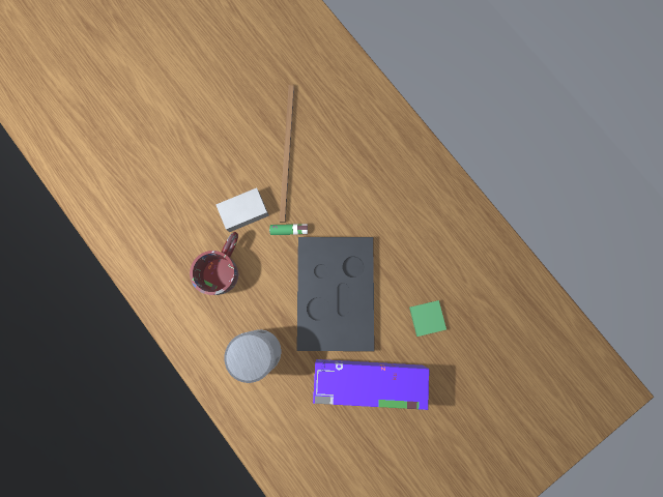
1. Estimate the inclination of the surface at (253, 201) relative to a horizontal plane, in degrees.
0
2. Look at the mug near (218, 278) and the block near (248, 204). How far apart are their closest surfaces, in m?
0.011
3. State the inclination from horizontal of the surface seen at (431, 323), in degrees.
0
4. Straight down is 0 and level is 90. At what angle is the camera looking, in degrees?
8
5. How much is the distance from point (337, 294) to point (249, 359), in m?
0.190
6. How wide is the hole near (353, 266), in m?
0.037
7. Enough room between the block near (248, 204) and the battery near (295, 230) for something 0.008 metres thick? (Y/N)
Y
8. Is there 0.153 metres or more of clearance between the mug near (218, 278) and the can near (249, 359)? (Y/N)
N
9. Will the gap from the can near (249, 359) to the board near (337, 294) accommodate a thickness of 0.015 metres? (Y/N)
Y
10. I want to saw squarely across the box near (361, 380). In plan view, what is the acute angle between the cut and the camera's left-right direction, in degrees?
87
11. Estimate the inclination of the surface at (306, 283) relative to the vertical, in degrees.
90
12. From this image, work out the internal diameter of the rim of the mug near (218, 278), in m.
0.063
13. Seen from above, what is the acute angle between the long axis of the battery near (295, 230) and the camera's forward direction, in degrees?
89
